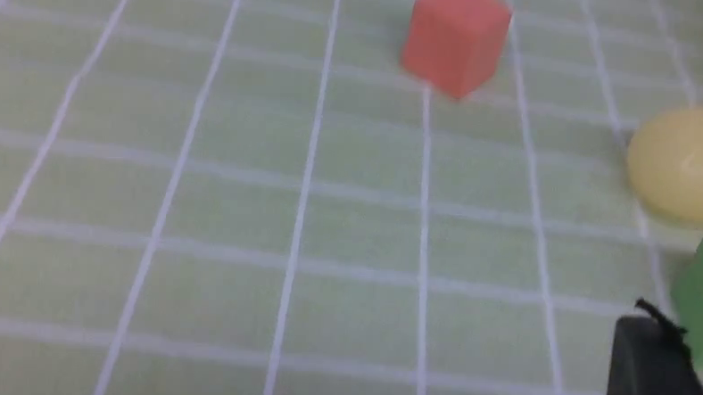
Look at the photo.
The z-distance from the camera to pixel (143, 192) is 306 mm.
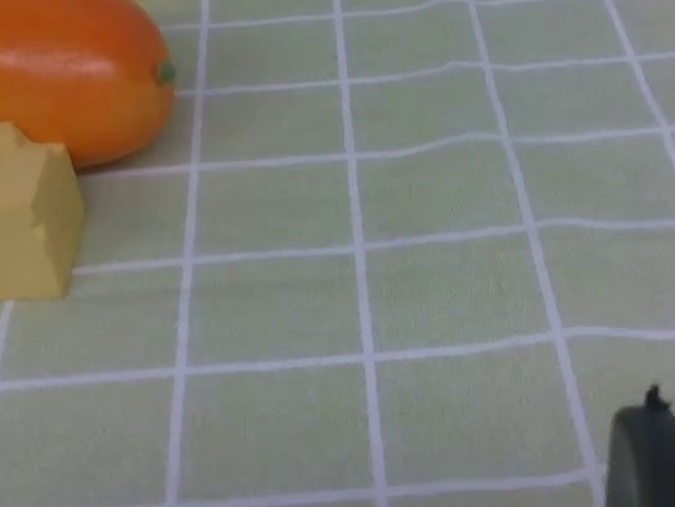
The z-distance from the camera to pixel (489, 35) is 385 mm.
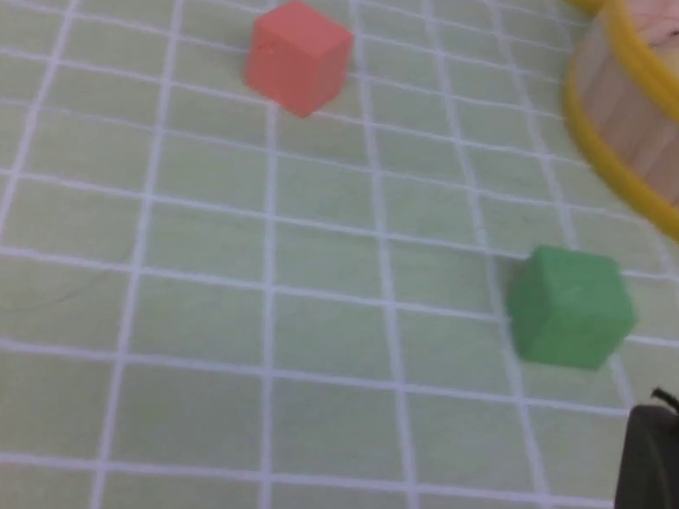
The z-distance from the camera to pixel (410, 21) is 476 mm.
